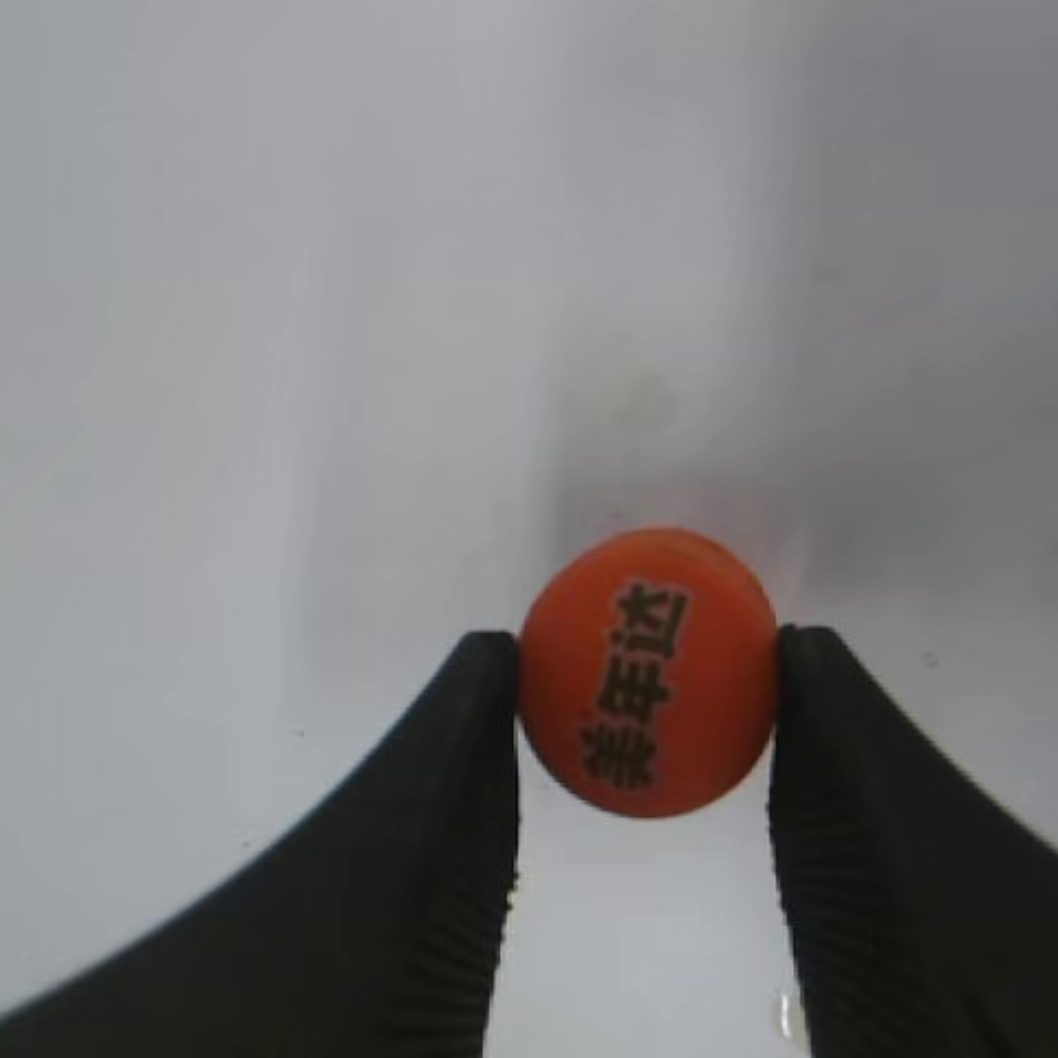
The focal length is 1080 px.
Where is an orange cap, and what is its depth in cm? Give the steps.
Pixel: (649, 640)
Endpoints: (648, 530), (648, 816)
Size in the image = 816 − 530 = 286 px
Physical size ≈ 3.0 cm
Distance = focal length × physical size ÷ size in the image = 1080 × 3.0 ÷ 286 = 11.3 cm
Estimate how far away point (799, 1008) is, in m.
0.157
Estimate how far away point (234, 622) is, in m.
0.165
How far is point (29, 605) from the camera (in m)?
0.169
